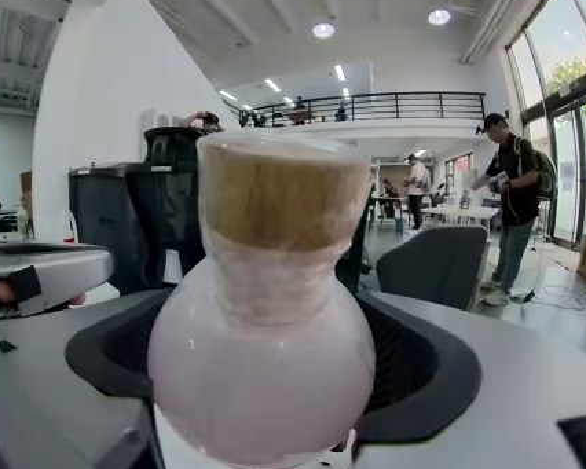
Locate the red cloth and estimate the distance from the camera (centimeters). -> Not in this picture
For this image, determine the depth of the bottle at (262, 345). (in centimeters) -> 7.5
